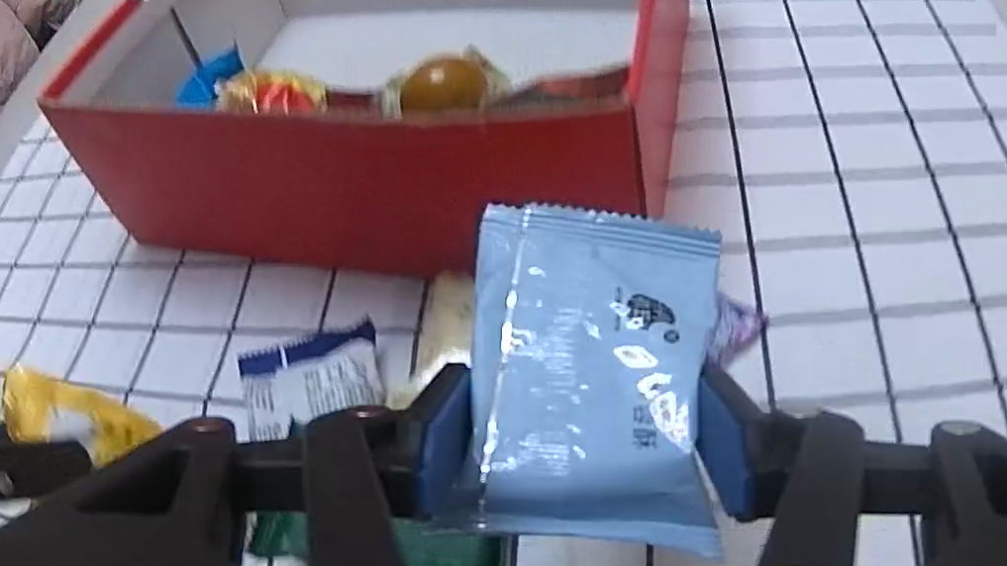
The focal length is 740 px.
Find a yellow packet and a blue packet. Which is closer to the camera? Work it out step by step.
Yellow packet: pixel (37, 401), depth ≈ 16.7 cm
Blue packet: pixel (592, 308), depth ≈ 13.8 cm
Compare the depths: 13.8 < 16.7
Closer to the camera: blue packet
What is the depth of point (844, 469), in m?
0.078
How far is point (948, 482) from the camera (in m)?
0.074
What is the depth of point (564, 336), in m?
0.135
